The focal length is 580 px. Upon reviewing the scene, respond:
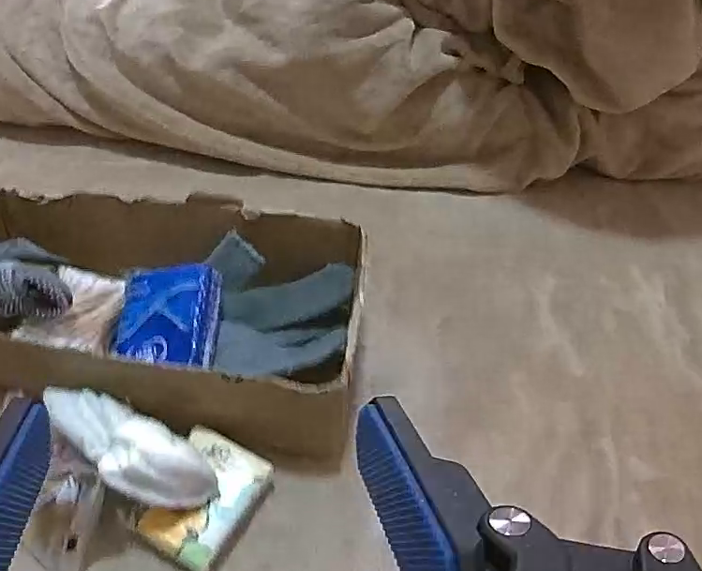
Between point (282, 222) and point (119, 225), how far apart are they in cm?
11.2

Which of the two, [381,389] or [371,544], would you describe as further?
[381,389]

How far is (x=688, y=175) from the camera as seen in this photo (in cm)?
56.5

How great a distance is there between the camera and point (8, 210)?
352mm

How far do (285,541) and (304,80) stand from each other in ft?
1.149

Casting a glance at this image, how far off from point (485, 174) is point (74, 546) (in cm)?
43.6

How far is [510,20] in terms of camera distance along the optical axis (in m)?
0.448

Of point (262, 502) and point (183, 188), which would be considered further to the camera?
point (183, 188)

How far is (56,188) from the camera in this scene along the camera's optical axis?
18.69 inches

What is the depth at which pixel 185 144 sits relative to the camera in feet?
1.655

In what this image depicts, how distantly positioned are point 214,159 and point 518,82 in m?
0.301

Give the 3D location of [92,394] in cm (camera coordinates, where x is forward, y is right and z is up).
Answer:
(26.3, -12.6, -5.6)

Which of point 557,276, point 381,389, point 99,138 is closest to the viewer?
point 381,389

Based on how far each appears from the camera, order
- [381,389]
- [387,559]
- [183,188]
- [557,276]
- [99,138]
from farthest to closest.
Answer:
[99,138], [183,188], [557,276], [381,389], [387,559]

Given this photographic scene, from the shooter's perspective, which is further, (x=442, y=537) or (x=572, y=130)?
(x=572, y=130)

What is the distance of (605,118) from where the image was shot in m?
0.504

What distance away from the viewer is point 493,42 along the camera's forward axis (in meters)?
0.497

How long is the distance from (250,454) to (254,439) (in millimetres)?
15

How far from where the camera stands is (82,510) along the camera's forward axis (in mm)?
229

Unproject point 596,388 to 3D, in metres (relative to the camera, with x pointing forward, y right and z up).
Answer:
(0.354, 0.165, -0.067)

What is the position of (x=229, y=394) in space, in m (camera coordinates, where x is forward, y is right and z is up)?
(0.266, -0.056, -0.052)

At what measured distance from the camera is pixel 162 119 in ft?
1.608

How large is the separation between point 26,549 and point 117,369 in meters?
0.113
